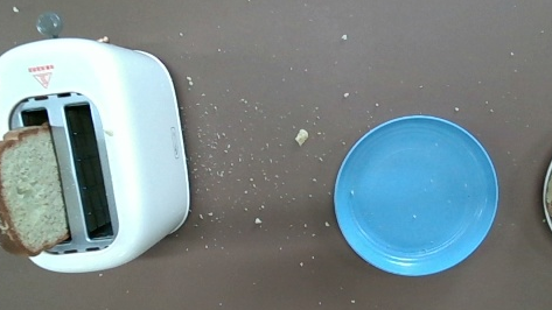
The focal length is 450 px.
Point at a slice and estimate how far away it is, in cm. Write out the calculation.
Location: (21, 197)
Opposite edges: (8, 132), (33, 256)
Size in the image = sqrt((33 - 8)^2 + (256 - 132)^2) = 126 px
Physical size: about 10.5 cm
Distance from the camera = focal length * physical size / size in the image = 450 * 10.5 / 126 = 37.5 cm
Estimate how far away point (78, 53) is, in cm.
40.1
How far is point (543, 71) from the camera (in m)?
0.545
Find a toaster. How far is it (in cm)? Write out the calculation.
Location: (104, 96)
Opposite edges: (73, 38), (109, 267)
Size in the image = sqrt((109 - 73)^2 + (267 - 38)^2) = 232 px
Physical size: about 21.4 cm
Distance from the camera = focal length * physical size / size in the image = 450 * 21.4 / 232 = 41.5 cm
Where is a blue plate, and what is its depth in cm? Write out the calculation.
Location: (414, 194)
Opposite edges: (358, 254), (474, 137)
Size in the image = sqrt((474 - 358)^2 + (254 - 137)^2) = 165 px
Physical size: about 19.8 cm
Distance from the camera = focal length * physical size / size in the image = 450 * 19.8 / 165 = 54.0 cm
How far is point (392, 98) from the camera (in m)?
0.555
